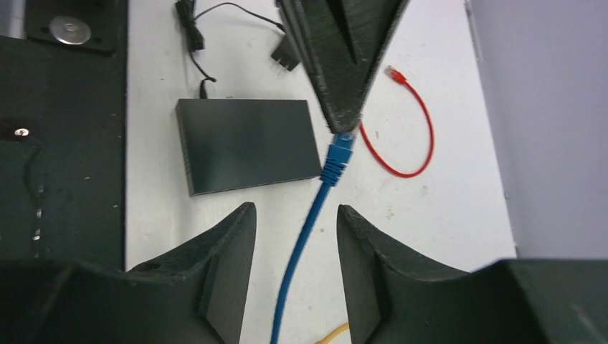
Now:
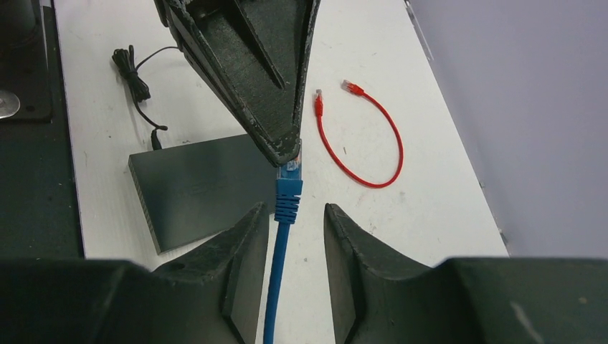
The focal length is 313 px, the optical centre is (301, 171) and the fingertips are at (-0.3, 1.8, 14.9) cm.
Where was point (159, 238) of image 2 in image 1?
[194, 181]
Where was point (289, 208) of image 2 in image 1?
[333, 173]
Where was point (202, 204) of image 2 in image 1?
[241, 157]
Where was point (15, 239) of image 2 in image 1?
[71, 156]
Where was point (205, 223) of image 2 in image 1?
[238, 175]
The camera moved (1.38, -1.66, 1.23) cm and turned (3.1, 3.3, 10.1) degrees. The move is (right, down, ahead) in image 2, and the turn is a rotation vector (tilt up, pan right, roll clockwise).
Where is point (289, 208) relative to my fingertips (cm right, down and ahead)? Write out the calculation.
In image 1: (333, 173)
Lens distortion: small
Corrected for the turn = (333, 173) rotated by (-3.1, -3.3, -10.1) degrees = (316, 186)
Shift in x = 316 - 289 = 27 px
Pixels from centre = 316 - 301 = 15 px
Depth = (focal length * move right - pixels from centre * move ahead) / shift = (313 * 1.38 - 15 * 1.23) / 27 = (431.94 - 18.45) / 27 = 413.49 / 27 = 15.3 cm
Right of the camera = (x - centre x) * depth / focal length = (289 - 301) * 15.3 / 313 = -0.6 cm
Down from the camera = (y - centre y) * depth / focal length = (208 - 171) * 15.3 / 313 = 1.8 cm
From the fingertips = (right, down, depth) - fingertips = (-0.6, 1.8, 15.3) - (-0.3, 1.8, 14.9) = (-0.3, 0.0, 0.4) cm
Would the fingertips close on that exact spot? yes
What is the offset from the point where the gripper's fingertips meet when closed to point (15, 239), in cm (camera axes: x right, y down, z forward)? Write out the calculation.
In image 1: (71, 156)
Lens distortion: small
Corrected for the turn = (71, 156) rotated by (-3.1, -3.3, -10.1) degrees = (44, 217)
Shift in x = 44 - 15 = 29 px
Pixels from centre = 44 - 301 = -257 px
Depth = (focal length * move right - pixels from centre * move ahead) / shift = (313 * 1.38 - (-257) * 1.23) / 29 = (431.94 - (-316.11)) / 29 = 748.05 / 29 = 25.8 cm
Right of the camera ~ -24.0 cm
Down from the camera ~ 5.7 cm
From the fingertips = (right, down, depth) - fingertips = (-24.0, 5.7, 25.8) - (-0.3, 1.8, 14.9) = (-23.7, 3.9, 10.9) cm
Would the fingertips close on that exact spot? no
